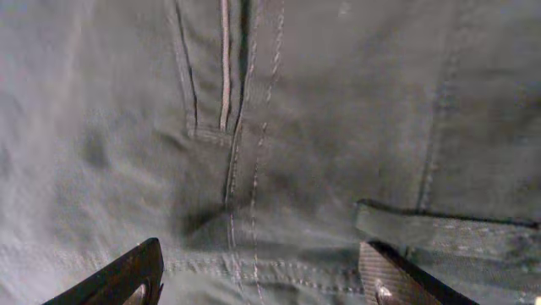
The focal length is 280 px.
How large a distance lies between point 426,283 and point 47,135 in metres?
0.181

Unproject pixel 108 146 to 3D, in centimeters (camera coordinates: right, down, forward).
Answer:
(-7.7, -0.3, 13.2)

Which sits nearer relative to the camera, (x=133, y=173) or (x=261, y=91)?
(x=261, y=91)

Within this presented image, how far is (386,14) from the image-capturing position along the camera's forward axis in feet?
0.262

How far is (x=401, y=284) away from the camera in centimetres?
7.0

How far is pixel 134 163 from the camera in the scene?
12.7 cm

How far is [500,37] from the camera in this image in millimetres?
72

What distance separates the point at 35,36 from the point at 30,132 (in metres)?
0.053

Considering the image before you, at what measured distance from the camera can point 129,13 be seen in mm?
110

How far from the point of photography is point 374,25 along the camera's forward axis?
8.2cm

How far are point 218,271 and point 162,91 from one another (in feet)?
0.261

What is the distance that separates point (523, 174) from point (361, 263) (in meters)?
0.055

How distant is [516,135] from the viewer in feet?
0.249

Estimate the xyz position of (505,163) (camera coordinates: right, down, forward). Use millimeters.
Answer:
(68, 3, 78)

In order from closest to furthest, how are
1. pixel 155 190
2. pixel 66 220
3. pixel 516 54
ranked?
1. pixel 516 54
2. pixel 155 190
3. pixel 66 220

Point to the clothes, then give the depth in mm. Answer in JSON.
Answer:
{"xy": [295, 127], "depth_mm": 99}

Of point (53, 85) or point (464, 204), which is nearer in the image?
point (464, 204)

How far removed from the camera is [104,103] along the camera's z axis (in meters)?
0.127
